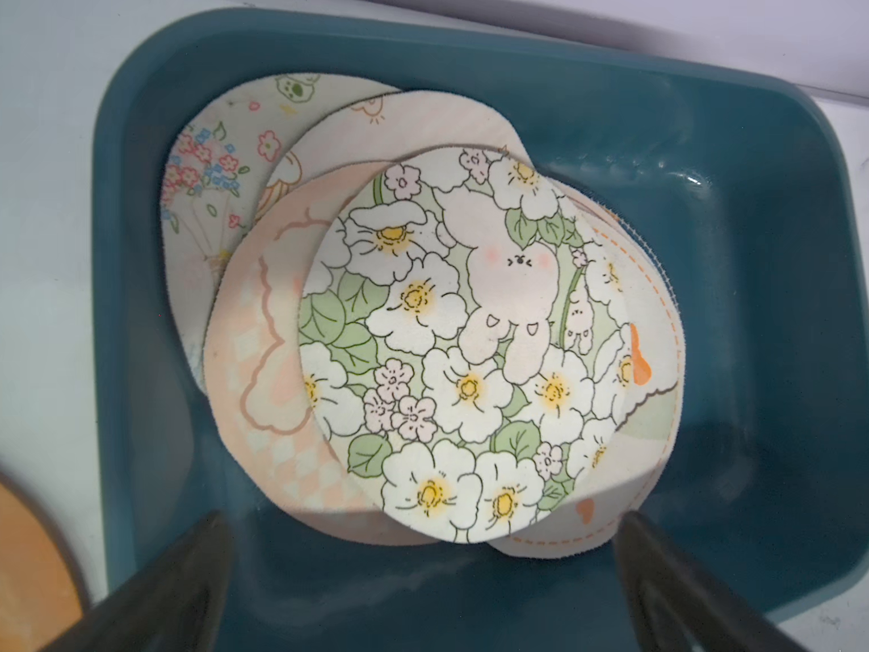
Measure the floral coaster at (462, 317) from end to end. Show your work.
Actual span ≈ 17.3 cm
Edge pixels: (343, 464), (584, 223)
Apparent span = √((584 - 343)² + (464 - 223)²) = 341 px
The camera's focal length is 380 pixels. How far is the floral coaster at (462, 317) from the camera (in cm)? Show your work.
Distance = focal length · actual span / apparent span = 380 · 17.3 / 341 = 19.3 cm
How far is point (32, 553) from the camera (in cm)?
15.7
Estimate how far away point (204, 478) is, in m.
0.165
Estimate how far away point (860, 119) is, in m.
0.335
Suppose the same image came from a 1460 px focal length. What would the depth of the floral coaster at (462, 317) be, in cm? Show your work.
Distance = focal length · actual span / apparent span = 1460 · 17.3 / 341 = 74.1 cm
